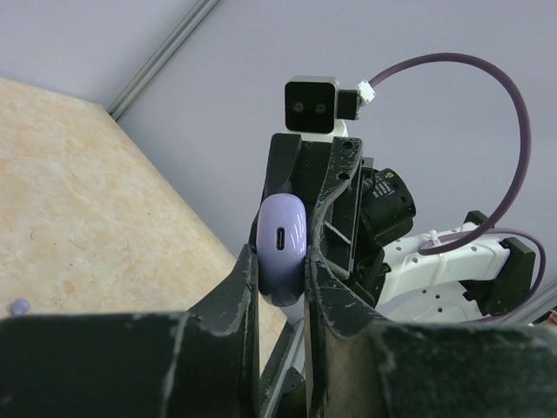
point (41,131) to point (498,314) depth separation (cm) = 13.0
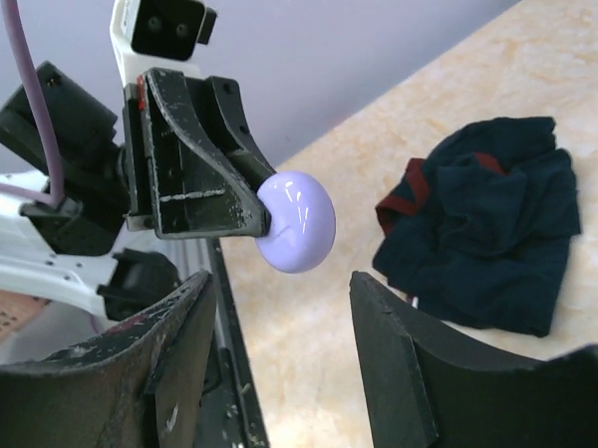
point (183,260) to point (177,281) depth separation (cm) = 15.9
